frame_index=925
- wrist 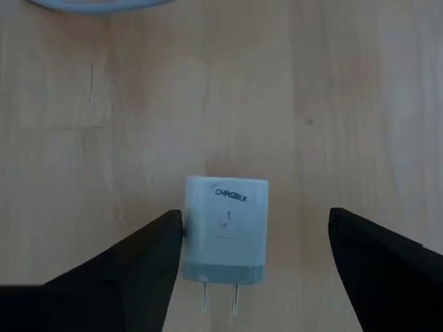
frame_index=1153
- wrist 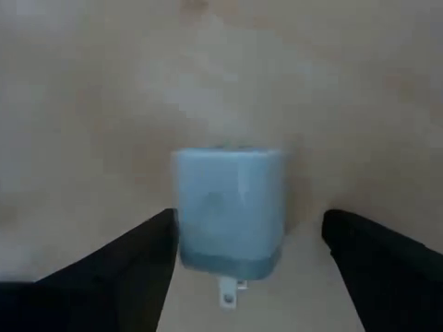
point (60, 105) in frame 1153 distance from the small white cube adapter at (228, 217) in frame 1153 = 117 millimetres
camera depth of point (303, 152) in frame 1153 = 107 millimetres
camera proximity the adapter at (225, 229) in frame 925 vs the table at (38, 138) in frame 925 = the adapter
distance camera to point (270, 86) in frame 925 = 143 millimetres
